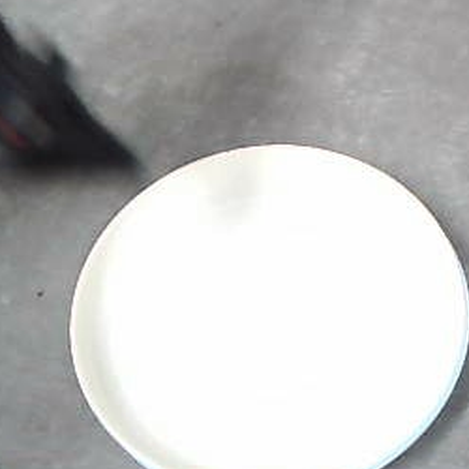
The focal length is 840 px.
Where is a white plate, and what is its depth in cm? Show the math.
Pixel: (271, 314)
Opposite edges: (136, 458), (403, 190)
Apparent size = √((403 - 136)² + (458 - 190)²) = 378 px
True size ≈ 20.1 cm
Distance from the camera = focal length × true size / apparent size = 840 × 20.1 / 378 = 44.7 cm
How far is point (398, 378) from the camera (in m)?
0.42
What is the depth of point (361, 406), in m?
0.42
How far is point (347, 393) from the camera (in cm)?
42.6
